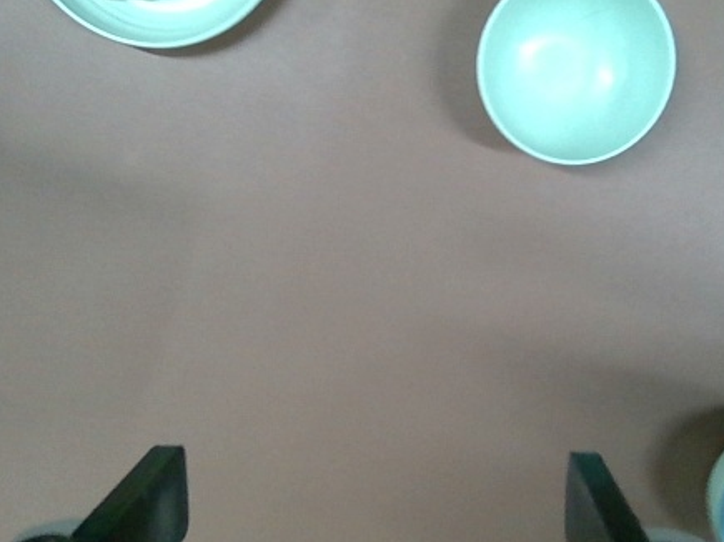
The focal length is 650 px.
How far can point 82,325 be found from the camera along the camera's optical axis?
1.802 ft

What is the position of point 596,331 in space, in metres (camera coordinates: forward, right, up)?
(0.516, 0.192, -0.050)

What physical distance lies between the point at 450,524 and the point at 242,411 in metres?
0.204

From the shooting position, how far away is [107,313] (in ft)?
1.790

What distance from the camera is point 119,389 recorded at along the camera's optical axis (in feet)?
1.833

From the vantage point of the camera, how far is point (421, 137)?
1.625ft

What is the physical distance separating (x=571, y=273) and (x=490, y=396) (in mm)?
123

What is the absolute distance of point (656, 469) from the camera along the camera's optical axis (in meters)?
0.537

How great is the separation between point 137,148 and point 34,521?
33.9cm

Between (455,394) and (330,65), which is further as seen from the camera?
(455,394)

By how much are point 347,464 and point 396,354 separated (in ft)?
0.350

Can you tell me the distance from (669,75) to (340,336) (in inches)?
12.45

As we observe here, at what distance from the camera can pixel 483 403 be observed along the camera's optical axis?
0.536 m

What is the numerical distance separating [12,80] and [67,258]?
0.143 m

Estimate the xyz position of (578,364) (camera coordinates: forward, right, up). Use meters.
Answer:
(0.523, 0.179, -0.078)

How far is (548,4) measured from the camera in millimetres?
442

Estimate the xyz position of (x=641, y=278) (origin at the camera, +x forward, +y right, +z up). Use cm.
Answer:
(50.4, 22.6, -0.6)

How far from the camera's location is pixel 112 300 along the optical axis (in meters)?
0.543

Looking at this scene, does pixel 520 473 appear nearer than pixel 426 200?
No

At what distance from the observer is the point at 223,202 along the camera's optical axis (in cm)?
51.8

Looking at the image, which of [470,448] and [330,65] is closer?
[330,65]
